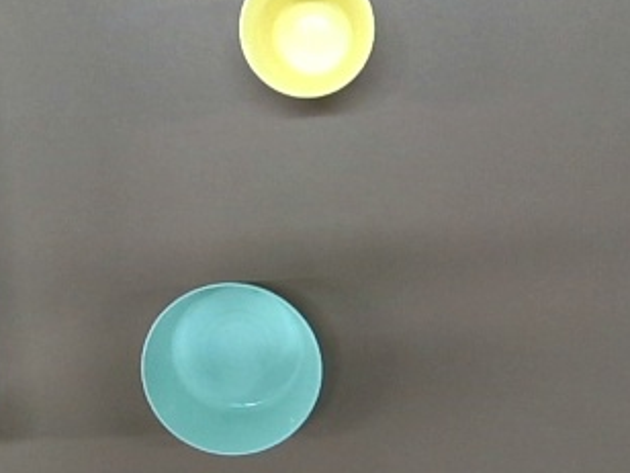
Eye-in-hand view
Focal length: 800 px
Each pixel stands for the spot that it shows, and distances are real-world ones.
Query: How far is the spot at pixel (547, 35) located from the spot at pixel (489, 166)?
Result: roughly 0.10 meters
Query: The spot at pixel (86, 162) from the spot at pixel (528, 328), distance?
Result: roughly 0.33 meters
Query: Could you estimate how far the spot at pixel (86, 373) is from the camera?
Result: roughly 0.58 meters
